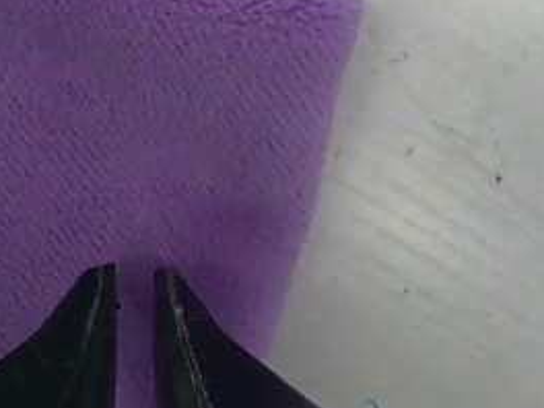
Query: camera to point [258, 252] distance pls
Result: 16.2 cm.
Query: Estimate the true distance between point [126, 256] and point [258, 252].
Result: 2.6 cm.
Query: Along the viewing direction, how far away is point [262, 93]?
Result: 14.7 cm.
Query: Of point [126, 256] and point [406, 363], which sits deeper in the scene?
Result: Point [406, 363].
Query: How far apart are point [417, 120] and point [406, 363] in real space, point to point?
Result: 5.6 cm.
Query: What is the depth value of point [417, 120]?
Result: 16.4 cm.
Query: Kindly provide the distance between point [116, 81] and point [149, 205].
Result: 2.5 cm.
